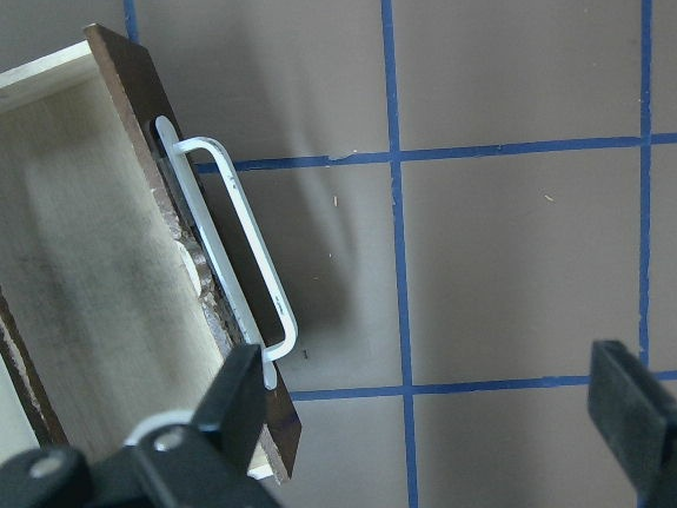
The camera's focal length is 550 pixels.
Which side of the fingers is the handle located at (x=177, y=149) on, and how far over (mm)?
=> The lateral offset of the handle located at (x=177, y=149) from the gripper fingertips is 154 millimeters to the left.
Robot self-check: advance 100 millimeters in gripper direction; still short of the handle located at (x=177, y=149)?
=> yes
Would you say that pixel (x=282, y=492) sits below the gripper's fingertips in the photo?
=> Yes.
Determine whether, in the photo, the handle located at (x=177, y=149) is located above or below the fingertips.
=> In the photo, the handle located at (x=177, y=149) is above the fingertips.
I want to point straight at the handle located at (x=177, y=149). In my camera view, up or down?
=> In my own camera frame, to point at the handle located at (x=177, y=149) I have to go up.
